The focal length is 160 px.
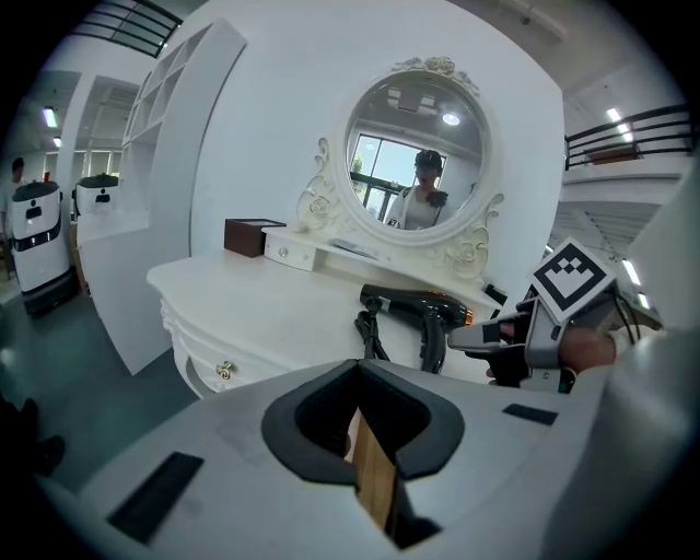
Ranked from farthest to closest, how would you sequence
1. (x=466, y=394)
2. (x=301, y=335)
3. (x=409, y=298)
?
(x=409, y=298) → (x=301, y=335) → (x=466, y=394)

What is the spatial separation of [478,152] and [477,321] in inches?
21.40

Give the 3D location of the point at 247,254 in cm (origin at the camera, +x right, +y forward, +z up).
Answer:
(-32.3, 45.2, 8.1)

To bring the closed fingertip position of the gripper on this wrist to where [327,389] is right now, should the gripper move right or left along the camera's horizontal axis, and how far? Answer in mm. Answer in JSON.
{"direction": "left", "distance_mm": 21}

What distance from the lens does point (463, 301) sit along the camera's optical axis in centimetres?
40.3

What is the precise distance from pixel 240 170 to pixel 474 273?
99.0cm

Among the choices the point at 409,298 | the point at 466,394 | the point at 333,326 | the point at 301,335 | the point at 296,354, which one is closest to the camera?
the point at 466,394

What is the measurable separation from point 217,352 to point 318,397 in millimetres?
275

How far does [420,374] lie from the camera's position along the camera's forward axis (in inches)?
3.33

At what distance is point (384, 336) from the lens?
0.960ft

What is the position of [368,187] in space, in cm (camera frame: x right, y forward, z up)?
(4.7, 49.6, 30.4)

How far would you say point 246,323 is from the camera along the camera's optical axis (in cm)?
22.8

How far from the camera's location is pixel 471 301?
0.394m

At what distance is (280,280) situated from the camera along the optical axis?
0.383 m

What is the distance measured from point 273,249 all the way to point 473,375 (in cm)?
57.5

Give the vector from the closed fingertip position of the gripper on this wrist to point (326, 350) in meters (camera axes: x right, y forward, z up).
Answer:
(-0.047, 0.118, -0.048)

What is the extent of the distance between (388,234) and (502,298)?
45.1 cm

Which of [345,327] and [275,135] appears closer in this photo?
[345,327]

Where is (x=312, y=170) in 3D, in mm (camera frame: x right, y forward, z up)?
(-139, 486, 372)

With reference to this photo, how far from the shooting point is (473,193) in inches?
16.66

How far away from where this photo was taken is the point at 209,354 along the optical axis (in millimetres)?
228

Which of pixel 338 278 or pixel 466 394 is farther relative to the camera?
pixel 338 278

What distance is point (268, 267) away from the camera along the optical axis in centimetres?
43.0

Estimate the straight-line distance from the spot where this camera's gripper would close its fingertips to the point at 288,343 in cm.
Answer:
15.3

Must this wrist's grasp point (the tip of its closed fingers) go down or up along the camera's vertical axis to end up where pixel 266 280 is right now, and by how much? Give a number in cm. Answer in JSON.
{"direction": "up", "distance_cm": 5.4}

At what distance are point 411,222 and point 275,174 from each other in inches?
20.63
